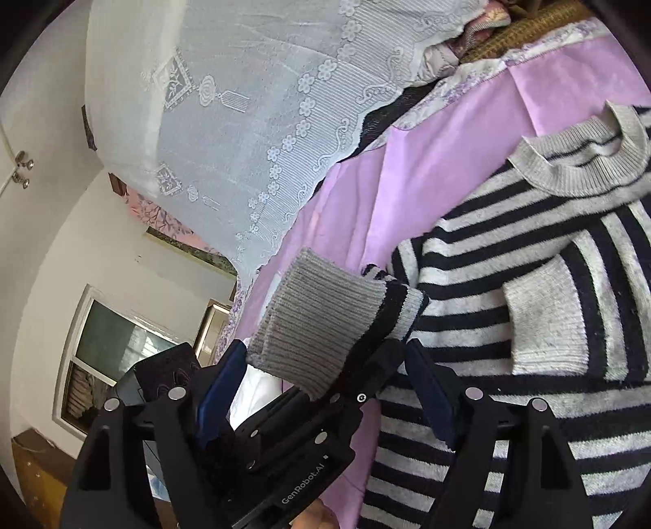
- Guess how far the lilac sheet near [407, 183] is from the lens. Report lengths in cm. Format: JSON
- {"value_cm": 32.3}
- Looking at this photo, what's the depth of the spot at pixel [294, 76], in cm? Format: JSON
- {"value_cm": 41.7}
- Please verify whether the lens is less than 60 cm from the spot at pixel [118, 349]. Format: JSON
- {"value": false}
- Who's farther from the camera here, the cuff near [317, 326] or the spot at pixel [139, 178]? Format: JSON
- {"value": "spot at pixel [139, 178]"}
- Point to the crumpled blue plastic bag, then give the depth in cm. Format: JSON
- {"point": null, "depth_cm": null}
